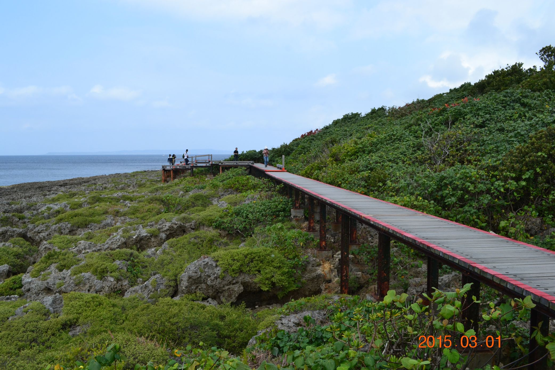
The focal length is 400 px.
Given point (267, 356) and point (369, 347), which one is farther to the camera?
point (267, 356)

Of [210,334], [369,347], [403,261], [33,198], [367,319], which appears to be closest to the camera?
[369,347]

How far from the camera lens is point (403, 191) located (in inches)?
472

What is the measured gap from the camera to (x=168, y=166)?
32.8 m

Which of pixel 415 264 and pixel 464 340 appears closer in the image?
pixel 464 340

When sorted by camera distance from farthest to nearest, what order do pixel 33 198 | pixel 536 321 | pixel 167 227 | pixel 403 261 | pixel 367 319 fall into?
pixel 33 198 → pixel 167 227 → pixel 403 261 → pixel 367 319 → pixel 536 321

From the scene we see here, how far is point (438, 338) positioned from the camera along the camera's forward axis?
3.66 metres

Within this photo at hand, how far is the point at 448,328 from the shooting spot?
3.41 meters

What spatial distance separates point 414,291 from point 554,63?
63.6ft

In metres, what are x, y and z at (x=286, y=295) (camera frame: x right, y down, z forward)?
(0.22, 2.74, 10.08)

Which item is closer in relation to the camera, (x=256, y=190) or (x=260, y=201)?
(x=260, y=201)

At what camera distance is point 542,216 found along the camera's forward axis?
10.1 meters

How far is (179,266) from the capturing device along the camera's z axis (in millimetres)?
11086

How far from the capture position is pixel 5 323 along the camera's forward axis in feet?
25.8

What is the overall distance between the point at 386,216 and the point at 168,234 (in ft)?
29.7

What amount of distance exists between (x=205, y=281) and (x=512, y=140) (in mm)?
10312

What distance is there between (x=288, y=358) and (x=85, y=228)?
14160 millimetres

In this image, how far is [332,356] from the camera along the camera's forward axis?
418 cm

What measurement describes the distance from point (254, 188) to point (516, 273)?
16904 mm

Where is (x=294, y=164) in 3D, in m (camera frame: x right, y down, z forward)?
(1.15, -1.39, 27.05)

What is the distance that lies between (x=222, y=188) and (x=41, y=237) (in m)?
8.98

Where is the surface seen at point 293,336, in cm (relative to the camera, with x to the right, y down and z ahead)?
(26, 238, 636)

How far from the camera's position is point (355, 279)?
9516mm
